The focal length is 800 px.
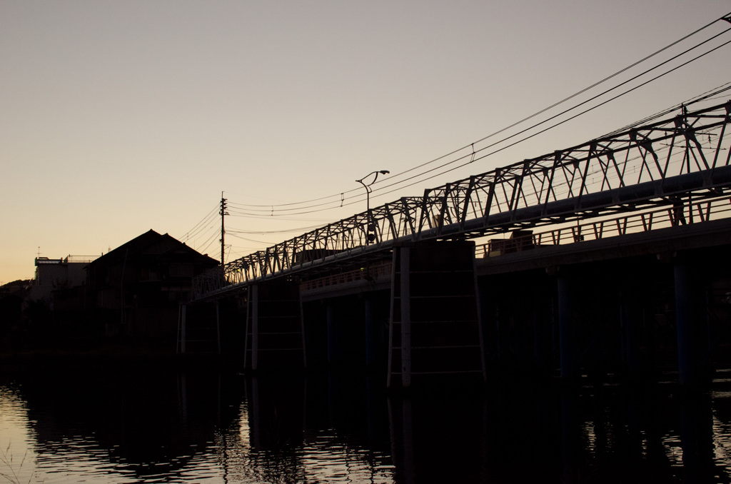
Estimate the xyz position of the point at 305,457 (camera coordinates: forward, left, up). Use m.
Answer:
(26.44, 1.99, -7.10)

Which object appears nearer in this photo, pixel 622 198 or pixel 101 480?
pixel 101 480

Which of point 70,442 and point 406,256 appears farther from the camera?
point 406,256

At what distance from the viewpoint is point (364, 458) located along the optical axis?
26.1 metres

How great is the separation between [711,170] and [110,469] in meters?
26.6

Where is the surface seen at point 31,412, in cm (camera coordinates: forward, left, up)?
(4216, 1760, -900)

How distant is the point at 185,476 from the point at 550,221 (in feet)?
87.4

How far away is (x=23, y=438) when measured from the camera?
1265 inches

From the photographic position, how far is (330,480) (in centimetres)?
2230

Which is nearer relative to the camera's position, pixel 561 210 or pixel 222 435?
pixel 222 435

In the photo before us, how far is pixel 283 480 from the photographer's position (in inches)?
879

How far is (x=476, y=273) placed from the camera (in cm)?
4572

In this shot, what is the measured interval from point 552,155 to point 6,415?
31.0m

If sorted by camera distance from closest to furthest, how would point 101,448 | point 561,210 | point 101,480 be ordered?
point 101,480
point 101,448
point 561,210

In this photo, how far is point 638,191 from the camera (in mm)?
38031

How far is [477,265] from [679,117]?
65.8 feet

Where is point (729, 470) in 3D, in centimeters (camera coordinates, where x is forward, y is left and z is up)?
(2189, -994, -625)

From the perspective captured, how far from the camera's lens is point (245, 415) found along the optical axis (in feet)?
132

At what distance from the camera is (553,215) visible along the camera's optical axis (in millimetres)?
41969

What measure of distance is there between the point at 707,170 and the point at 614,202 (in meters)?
5.26

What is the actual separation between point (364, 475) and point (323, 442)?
7398mm

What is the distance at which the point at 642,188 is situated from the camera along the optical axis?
3791 cm

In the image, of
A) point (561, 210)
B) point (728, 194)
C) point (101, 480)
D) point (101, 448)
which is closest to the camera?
point (101, 480)
